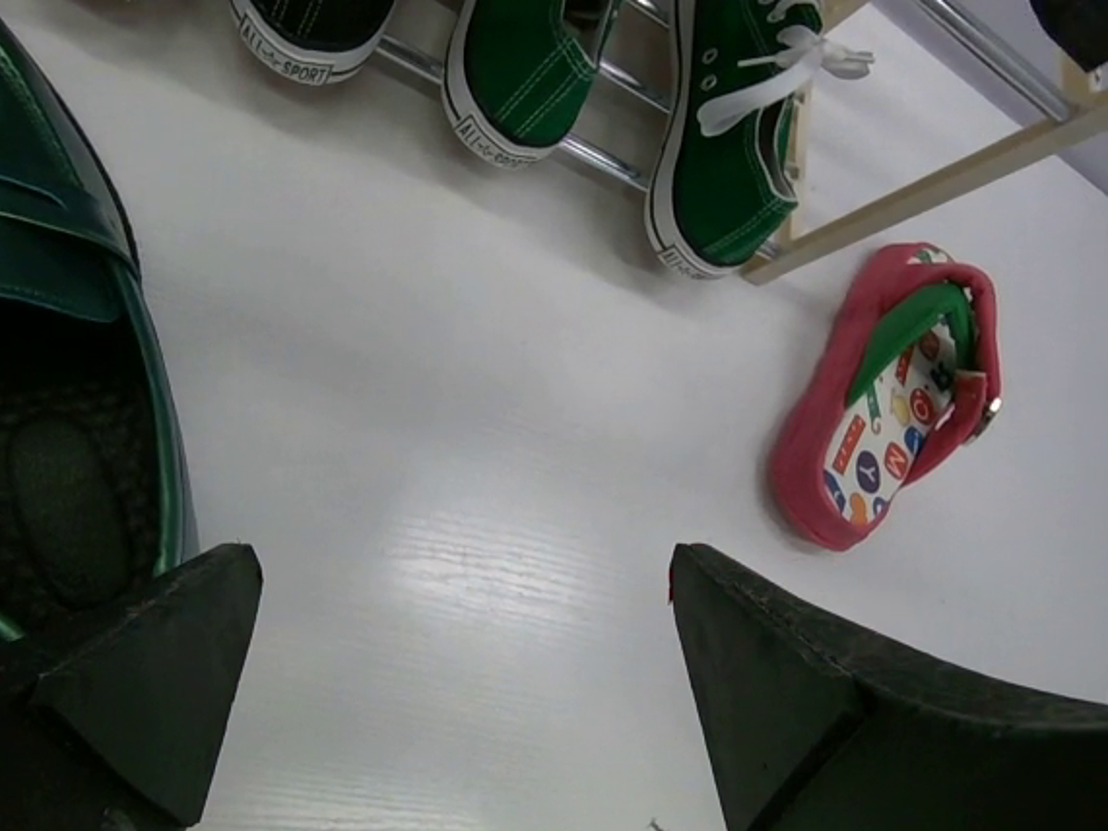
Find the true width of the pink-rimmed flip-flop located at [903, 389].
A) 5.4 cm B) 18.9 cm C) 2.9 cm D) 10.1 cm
D
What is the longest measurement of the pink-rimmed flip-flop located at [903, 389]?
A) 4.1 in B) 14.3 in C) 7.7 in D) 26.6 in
C
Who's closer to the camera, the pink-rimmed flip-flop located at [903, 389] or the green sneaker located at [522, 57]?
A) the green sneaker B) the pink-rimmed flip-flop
A
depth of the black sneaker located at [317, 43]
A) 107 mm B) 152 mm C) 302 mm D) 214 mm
C
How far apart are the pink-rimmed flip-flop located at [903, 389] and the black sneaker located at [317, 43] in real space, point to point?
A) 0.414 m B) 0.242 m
A
